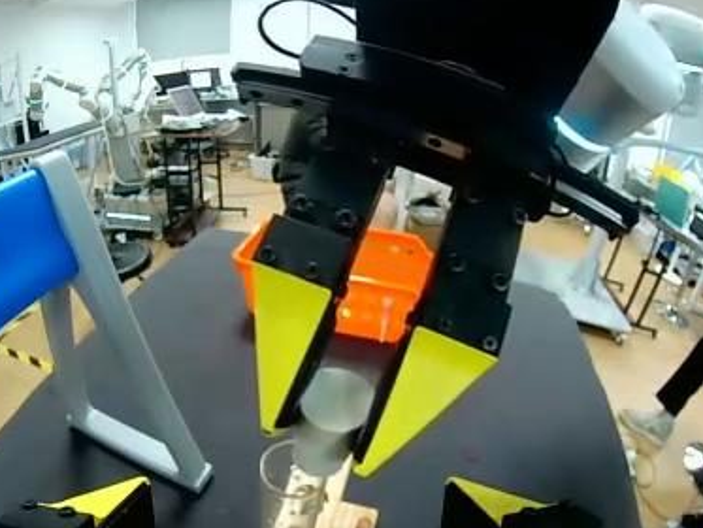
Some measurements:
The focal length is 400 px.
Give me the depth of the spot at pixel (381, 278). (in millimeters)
About 596 mm.
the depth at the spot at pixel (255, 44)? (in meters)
About 4.79 m.
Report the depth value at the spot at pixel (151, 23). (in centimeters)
About 474 cm.
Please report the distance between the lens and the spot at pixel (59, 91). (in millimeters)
About 3766 mm.
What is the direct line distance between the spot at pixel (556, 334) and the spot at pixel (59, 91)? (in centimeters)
About 560 cm.
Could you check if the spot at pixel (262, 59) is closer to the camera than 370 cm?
No.
